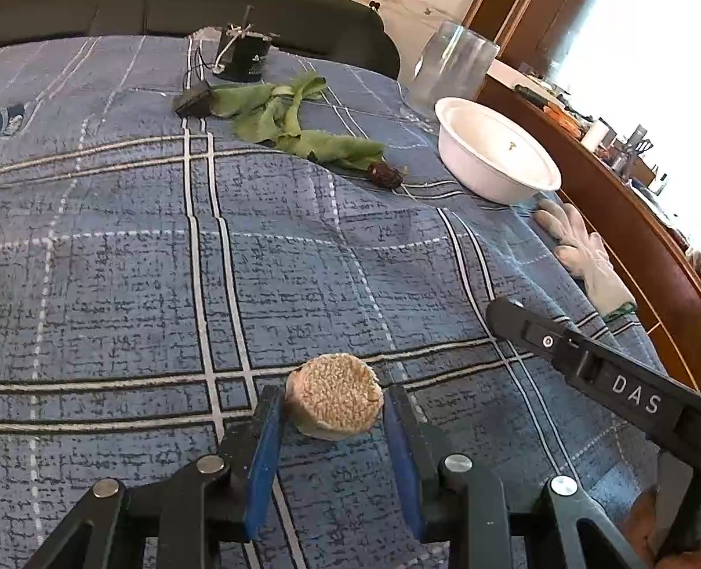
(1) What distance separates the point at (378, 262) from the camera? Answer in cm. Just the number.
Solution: 20.2
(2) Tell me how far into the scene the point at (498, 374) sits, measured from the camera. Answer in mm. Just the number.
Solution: 177
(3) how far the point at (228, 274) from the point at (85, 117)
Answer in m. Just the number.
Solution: 0.196
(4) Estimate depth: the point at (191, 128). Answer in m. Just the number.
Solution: 0.222
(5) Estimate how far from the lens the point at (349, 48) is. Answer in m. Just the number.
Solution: 1.028
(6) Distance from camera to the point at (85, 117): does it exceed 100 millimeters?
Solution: yes
